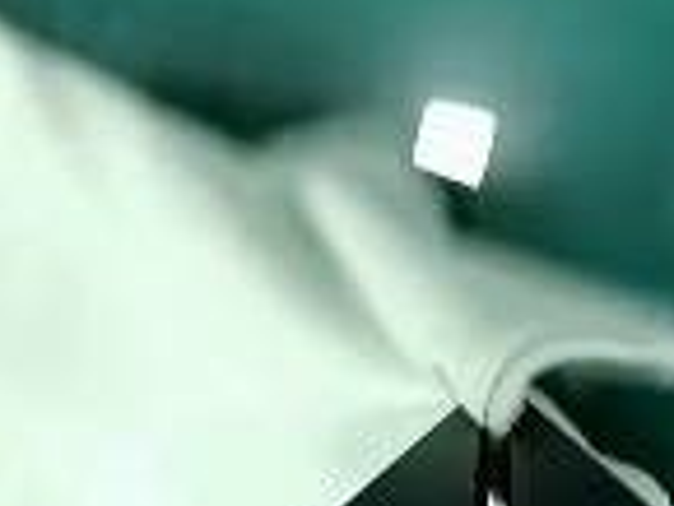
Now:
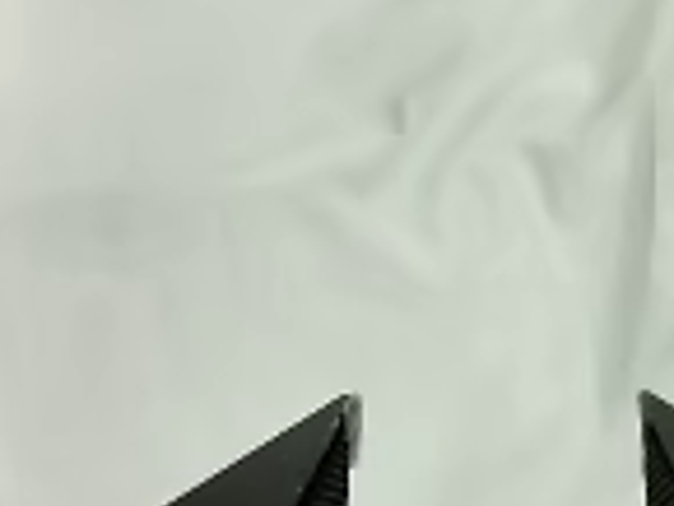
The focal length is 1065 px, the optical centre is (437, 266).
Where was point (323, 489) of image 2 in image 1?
on the gripper
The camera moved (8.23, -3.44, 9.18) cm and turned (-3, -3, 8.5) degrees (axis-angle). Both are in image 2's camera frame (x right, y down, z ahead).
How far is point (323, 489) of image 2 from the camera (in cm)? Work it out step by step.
Match in image 1: it moves with the camera, so can't triangulate
Depth: about 14.6 cm
